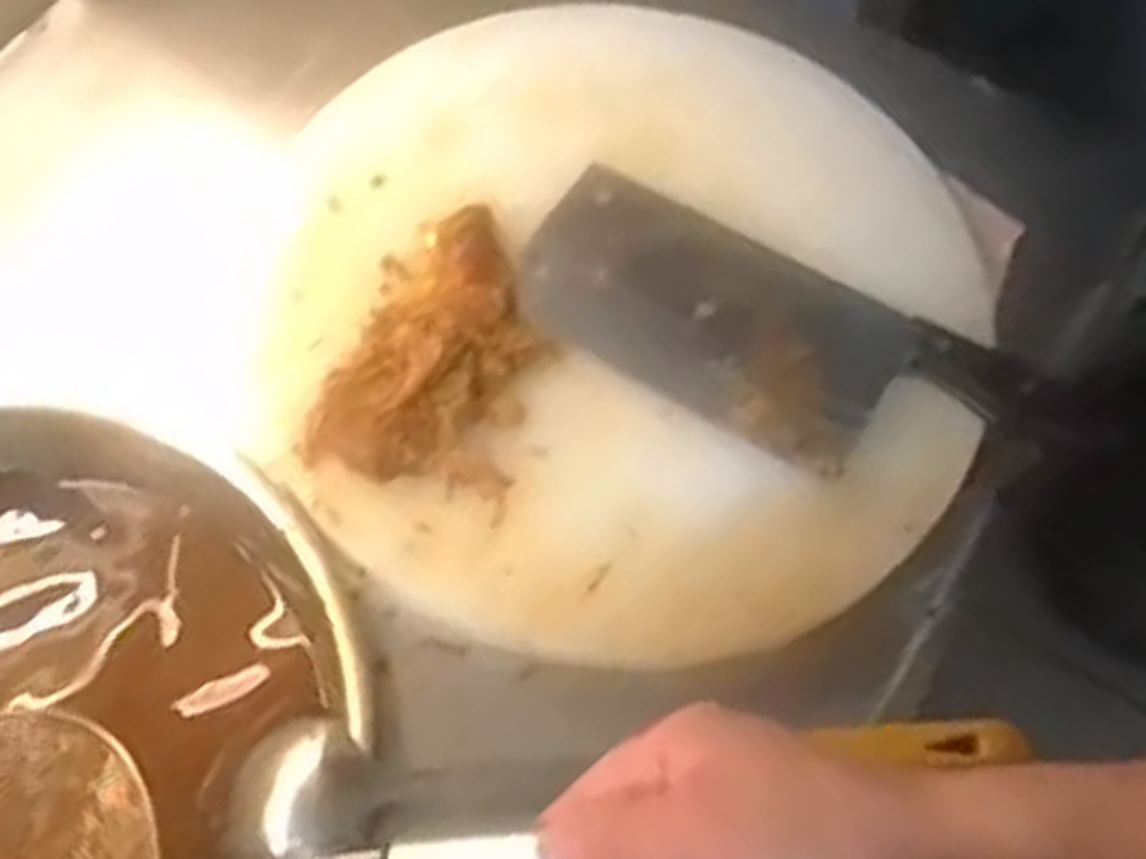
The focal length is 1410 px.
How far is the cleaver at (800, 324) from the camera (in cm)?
67.4
